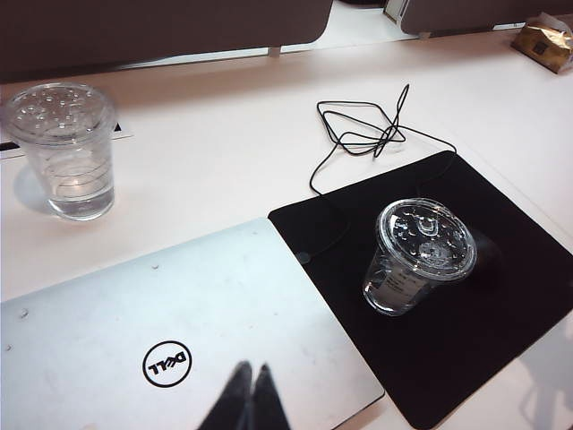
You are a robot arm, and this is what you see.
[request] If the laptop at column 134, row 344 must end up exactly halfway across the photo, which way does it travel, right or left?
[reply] right
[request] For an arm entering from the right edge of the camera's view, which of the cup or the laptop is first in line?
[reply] the cup
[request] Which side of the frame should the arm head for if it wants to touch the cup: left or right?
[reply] right
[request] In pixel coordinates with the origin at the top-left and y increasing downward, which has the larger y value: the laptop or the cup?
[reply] the laptop
